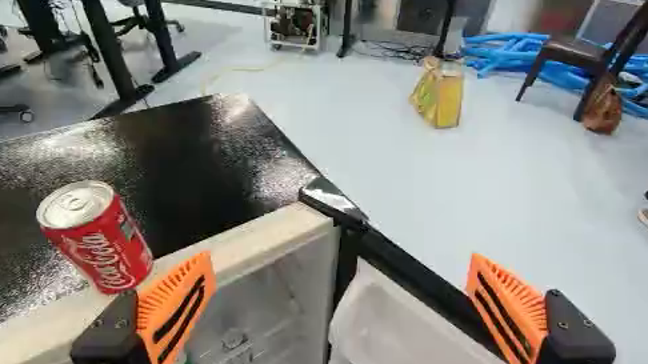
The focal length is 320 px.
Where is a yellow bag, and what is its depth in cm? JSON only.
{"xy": [436, 98], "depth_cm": 206.7}
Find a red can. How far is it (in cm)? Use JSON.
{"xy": [83, 218], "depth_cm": 25.9}
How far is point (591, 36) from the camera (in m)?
2.99
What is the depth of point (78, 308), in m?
0.30
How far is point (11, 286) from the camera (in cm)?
31.4
